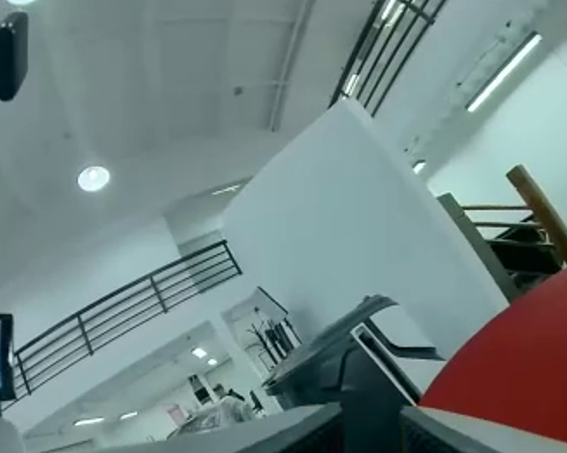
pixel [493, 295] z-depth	0.9 metres
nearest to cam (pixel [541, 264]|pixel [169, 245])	pixel [541, 264]
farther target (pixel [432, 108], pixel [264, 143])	pixel [264, 143]
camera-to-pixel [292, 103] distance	6.5 metres
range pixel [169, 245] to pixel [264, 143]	3.3 metres
